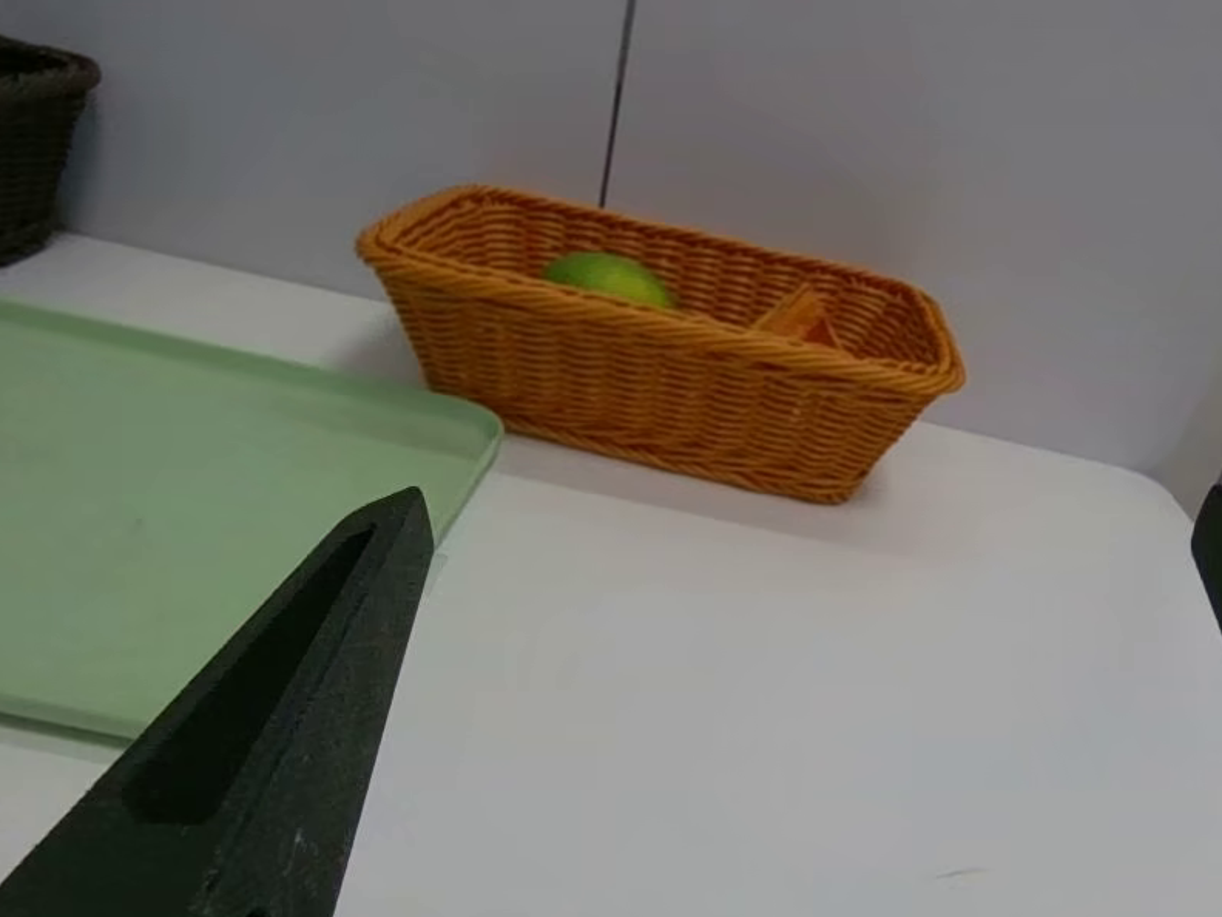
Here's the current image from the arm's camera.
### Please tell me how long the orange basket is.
10.0 inches

